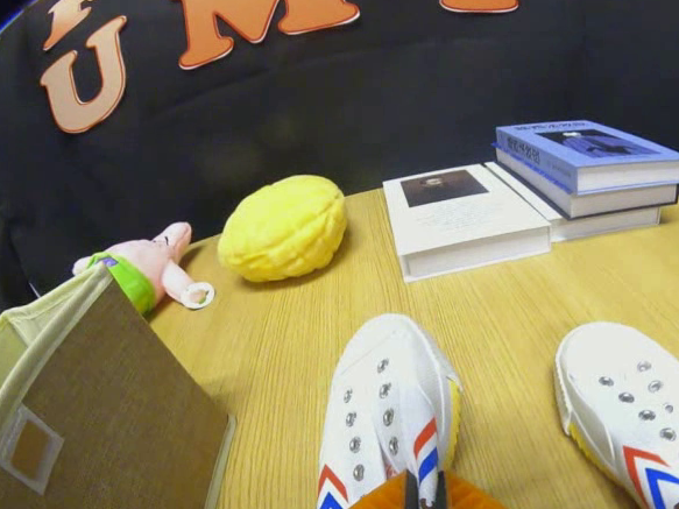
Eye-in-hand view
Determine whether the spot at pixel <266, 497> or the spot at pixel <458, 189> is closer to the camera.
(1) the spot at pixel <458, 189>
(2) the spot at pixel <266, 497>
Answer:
(2)
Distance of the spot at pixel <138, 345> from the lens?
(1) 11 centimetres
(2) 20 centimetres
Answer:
(2)
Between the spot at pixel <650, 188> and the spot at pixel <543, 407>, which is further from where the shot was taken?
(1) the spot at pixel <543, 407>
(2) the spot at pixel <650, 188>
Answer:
(2)
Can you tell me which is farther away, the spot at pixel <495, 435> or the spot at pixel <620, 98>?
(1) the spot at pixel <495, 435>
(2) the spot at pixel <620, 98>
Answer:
(2)
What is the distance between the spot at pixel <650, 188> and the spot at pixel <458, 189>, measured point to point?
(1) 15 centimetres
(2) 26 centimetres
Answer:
(2)
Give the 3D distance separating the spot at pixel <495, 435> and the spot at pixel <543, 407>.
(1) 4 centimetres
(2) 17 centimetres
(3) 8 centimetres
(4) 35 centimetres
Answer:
(1)
